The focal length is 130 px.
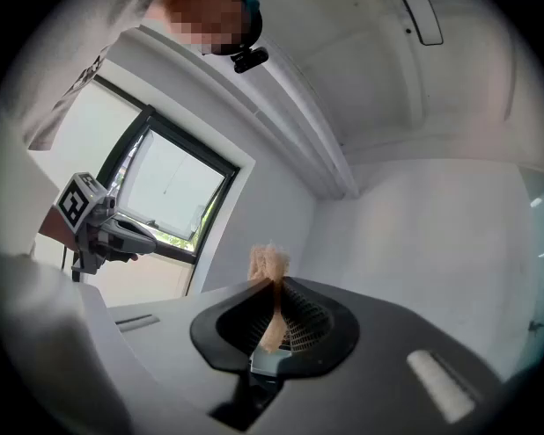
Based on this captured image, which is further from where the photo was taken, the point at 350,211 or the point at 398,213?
the point at 350,211

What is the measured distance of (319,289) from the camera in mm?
74

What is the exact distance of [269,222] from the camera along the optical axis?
118.8 cm

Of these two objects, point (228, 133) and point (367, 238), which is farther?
point (367, 238)

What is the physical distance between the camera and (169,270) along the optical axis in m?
0.94

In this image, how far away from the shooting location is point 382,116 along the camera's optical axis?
109.9cm

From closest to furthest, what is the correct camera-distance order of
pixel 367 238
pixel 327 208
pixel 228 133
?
pixel 228 133, pixel 367 238, pixel 327 208

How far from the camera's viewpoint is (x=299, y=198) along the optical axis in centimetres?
146.8

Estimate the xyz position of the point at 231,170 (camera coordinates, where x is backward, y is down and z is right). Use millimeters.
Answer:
(-1165, -438, -373)

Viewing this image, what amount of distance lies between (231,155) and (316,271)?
144.6cm

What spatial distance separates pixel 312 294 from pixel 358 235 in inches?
56.64

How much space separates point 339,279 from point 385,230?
2.136ft

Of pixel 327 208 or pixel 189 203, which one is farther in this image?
pixel 327 208

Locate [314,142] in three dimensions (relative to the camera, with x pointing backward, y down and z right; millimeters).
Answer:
(-941, -595, 337)

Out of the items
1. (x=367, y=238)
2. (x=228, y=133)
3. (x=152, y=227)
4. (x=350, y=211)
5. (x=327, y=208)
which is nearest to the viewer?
(x=228, y=133)

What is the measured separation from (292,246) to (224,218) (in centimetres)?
82.4

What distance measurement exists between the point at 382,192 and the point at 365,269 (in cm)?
83.7

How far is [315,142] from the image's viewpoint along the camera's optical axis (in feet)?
3.08

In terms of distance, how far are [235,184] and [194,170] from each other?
40.2 cm

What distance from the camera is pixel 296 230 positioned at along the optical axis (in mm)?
1476

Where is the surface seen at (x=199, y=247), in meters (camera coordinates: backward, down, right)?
(-1.073, 0.263, -0.632)

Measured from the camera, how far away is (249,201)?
3.354 feet

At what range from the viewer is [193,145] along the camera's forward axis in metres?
0.91
